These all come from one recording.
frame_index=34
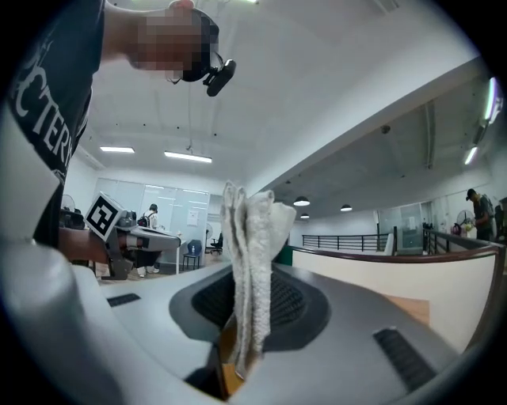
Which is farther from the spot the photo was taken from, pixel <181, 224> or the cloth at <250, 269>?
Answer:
pixel <181, 224>
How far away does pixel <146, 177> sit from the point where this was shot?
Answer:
10.2 feet
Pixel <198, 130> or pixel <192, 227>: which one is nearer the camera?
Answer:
pixel <198, 130>
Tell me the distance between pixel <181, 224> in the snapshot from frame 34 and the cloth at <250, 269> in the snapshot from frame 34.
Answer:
13.1 feet
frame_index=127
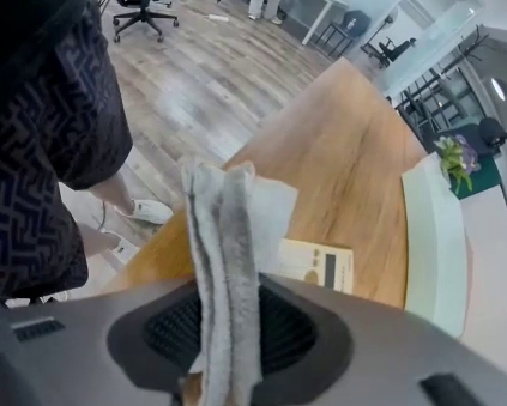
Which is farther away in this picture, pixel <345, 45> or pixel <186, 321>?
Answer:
pixel <345, 45>
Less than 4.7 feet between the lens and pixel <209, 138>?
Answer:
yes
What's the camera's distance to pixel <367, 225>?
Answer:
0.8 feet
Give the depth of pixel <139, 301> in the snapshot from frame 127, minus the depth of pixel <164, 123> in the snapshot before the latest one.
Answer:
-7.8 feet
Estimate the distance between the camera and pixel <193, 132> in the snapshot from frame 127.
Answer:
3.3 feet
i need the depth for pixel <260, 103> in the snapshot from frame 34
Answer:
7.1 feet
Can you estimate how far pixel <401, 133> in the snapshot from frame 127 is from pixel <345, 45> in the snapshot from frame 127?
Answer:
10.6 feet
